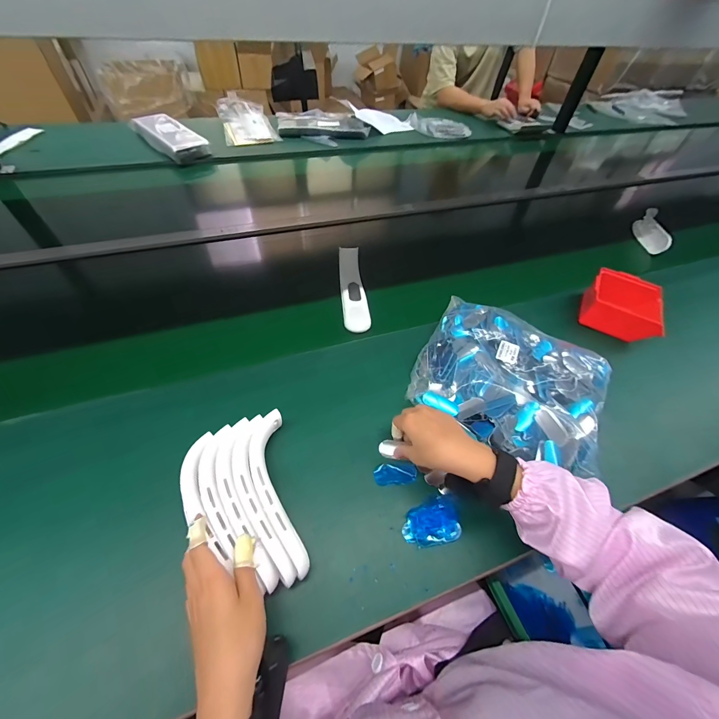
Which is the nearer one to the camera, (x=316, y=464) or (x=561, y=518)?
(x=561, y=518)

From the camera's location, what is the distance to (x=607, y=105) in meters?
1.56

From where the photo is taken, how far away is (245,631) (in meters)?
0.27

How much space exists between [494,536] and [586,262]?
917mm

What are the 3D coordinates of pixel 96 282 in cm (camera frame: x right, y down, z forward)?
(-107.5, -31.4, 129.9)

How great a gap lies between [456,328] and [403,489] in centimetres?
27.2

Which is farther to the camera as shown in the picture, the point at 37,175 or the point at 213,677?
the point at 37,175

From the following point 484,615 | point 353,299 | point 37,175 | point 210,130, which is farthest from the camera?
point 210,130

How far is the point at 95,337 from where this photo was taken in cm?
135.5

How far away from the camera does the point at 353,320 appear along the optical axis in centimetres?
60.9

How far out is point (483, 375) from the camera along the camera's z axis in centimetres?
49.6

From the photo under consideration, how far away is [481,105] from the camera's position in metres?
1.30

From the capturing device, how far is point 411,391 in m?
0.49

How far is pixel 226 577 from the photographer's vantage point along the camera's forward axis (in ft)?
0.97

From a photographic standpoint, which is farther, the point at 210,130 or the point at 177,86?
the point at 177,86

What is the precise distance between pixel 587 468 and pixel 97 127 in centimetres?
162.0

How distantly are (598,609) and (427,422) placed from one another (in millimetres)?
236

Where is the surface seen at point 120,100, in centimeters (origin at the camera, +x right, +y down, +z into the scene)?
(-146.0, -158.8, 194.2)

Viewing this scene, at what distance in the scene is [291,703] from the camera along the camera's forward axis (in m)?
0.40

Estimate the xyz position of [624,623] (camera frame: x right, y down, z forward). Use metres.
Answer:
(0.234, 0.232, 0.280)

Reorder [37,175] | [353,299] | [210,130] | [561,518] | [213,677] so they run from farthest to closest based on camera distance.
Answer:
[210,130] > [37,175] > [353,299] > [561,518] > [213,677]

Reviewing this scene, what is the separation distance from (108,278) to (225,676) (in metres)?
1.58

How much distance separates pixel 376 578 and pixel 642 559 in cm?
26.0
